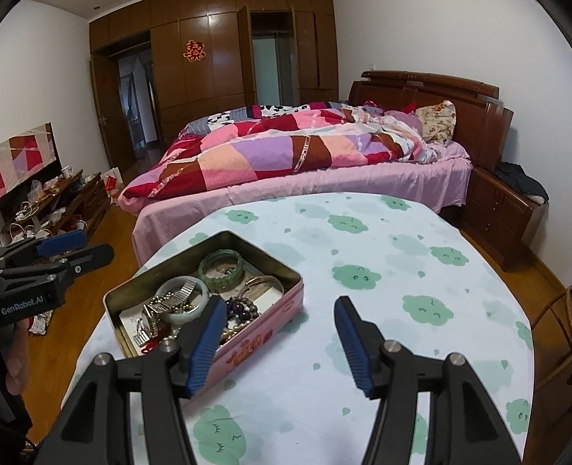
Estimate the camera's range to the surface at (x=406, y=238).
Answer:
35.1 centimetres.
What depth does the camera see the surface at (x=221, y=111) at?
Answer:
290.0 centimetres.
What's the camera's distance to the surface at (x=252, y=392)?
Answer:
18.2 centimetres.
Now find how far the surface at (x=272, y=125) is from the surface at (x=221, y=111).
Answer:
222.1 centimetres.
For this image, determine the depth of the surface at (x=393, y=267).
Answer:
30.7 centimetres.
